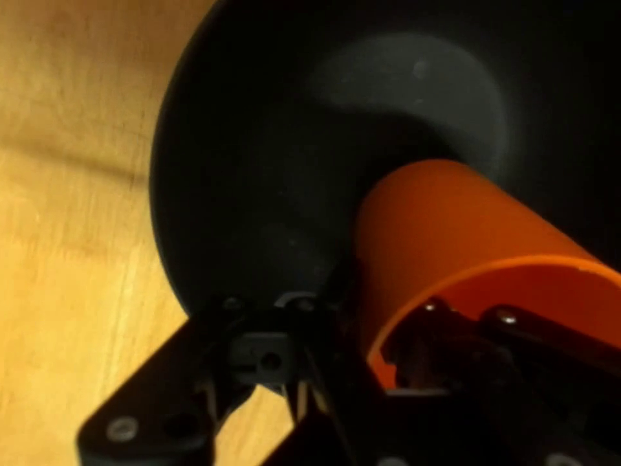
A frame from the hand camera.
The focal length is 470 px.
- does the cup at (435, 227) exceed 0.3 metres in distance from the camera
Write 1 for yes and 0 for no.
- 0
